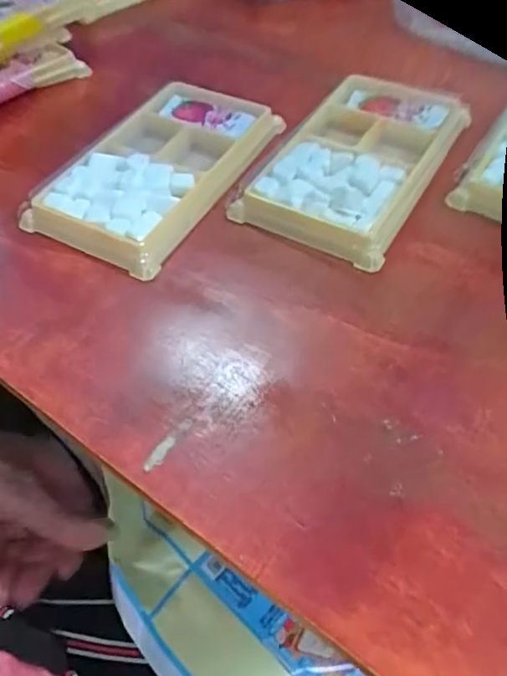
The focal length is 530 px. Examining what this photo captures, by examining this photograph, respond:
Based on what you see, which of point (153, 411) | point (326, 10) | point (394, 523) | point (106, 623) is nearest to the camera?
point (394, 523)

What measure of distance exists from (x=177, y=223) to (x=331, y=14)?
0.24m

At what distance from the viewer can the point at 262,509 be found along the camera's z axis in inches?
7.16

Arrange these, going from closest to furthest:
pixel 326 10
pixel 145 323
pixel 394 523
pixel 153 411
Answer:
pixel 394 523 → pixel 153 411 → pixel 145 323 → pixel 326 10

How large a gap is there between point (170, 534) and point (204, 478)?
157mm

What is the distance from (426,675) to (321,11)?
408 millimetres

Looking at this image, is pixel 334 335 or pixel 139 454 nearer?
pixel 139 454

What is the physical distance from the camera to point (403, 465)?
191mm

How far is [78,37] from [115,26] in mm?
41

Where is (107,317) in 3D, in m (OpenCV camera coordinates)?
(-0.065, -0.009, 0.236)

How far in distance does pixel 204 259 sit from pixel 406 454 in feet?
0.42

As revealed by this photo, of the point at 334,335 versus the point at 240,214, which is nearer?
the point at 334,335

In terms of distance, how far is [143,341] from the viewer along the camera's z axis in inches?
9.00

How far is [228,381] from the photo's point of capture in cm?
21.2

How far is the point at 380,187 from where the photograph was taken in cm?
26.4

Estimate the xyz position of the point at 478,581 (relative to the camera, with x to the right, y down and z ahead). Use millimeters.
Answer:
(71, 76, 167)

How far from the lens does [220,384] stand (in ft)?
0.69

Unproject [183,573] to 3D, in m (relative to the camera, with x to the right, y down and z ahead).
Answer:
(-0.042, 0.141, 0.320)

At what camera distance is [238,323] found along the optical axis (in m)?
0.23

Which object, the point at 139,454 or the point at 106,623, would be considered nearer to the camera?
the point at 139,454

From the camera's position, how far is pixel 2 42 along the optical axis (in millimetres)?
314

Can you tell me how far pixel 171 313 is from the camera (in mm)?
238

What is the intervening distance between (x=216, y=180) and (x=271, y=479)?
0.16 m
